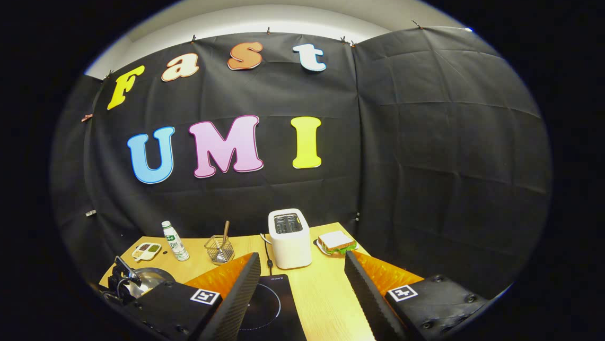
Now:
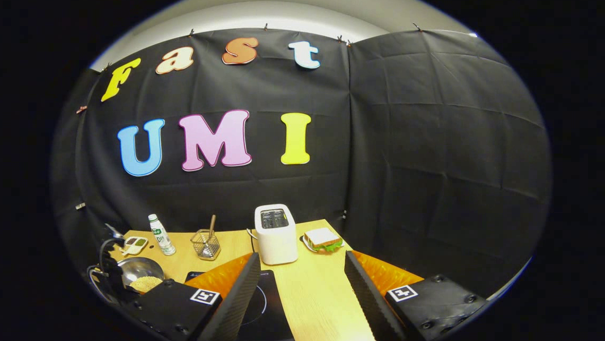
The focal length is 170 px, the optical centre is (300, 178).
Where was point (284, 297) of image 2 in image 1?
[298, 300]
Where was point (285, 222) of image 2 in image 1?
[298, 227]
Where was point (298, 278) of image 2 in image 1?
[312, 282]
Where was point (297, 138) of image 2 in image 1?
[307, 142]
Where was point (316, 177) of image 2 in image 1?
[328, 180]
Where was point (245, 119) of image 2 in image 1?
[255, 125]
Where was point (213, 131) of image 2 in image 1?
[224, 137]
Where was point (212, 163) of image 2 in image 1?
[224, 169]
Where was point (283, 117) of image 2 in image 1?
[293, 121]
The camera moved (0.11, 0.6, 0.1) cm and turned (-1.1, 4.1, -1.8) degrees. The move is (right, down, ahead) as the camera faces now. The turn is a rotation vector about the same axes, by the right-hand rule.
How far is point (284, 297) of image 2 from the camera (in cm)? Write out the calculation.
Match in image 1: (298, 300)
Lens distortion: too large to triangulate
Estimated depth: about 36.8 cm
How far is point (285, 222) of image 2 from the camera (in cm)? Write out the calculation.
Match in image 1: (298, 227)
Lens distortion: too large to triangulate
Estimated depth: about 54.5 cm
